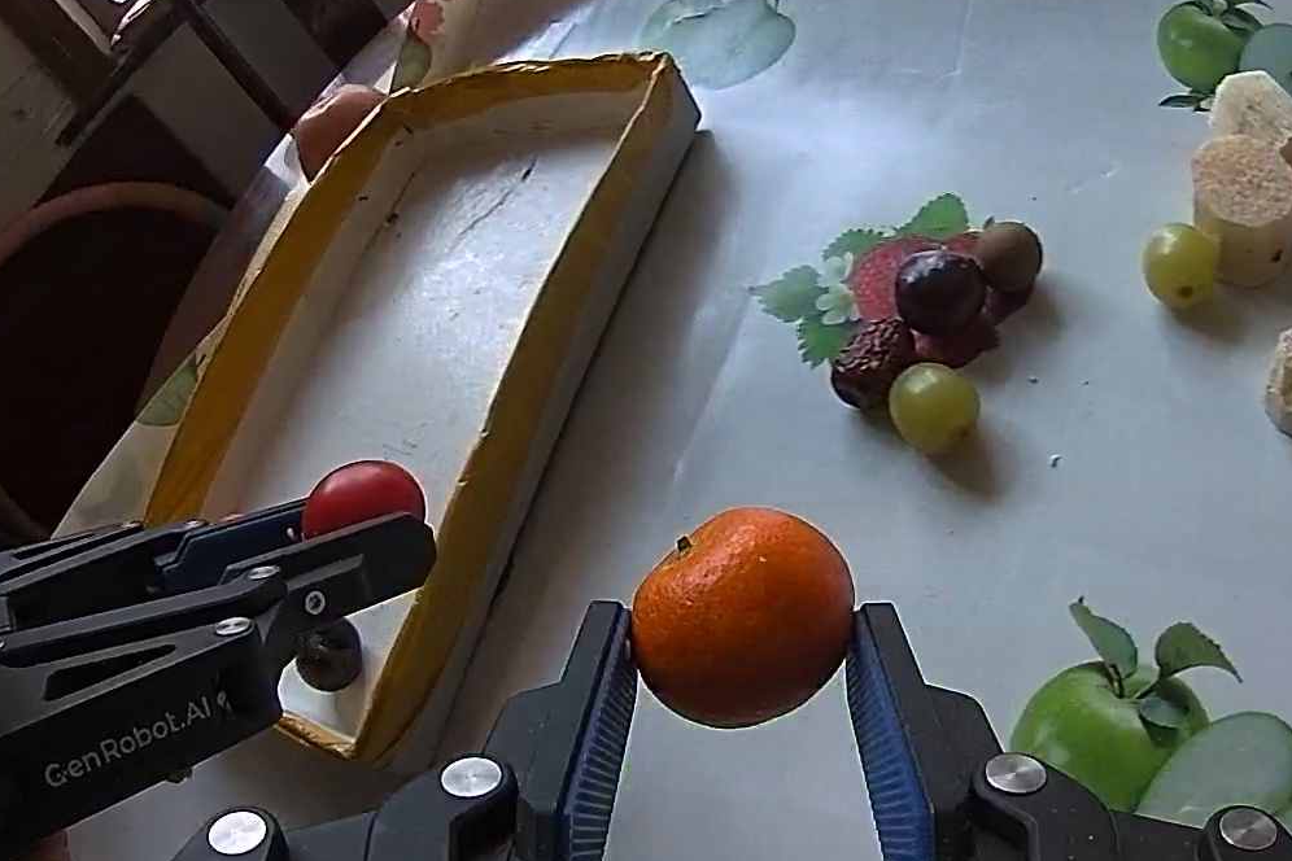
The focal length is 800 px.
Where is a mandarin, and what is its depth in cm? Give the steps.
Location: (742, 613)
Edge pixels: (661, 703), (827, 537)
Size in pixels = √((827 − 661)² + (703 − 537)²) = 235 px
Actual size ≈ 3.5 cm
Depth = focal length × actual size ÷ size in pixels = 800 × 3.5 ÷ 235 = 11.9 cm
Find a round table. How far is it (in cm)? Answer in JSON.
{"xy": [1168, 564], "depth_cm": 18.0}
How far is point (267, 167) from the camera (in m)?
0.63
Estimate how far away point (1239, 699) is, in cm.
15.4
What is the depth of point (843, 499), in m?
0.23
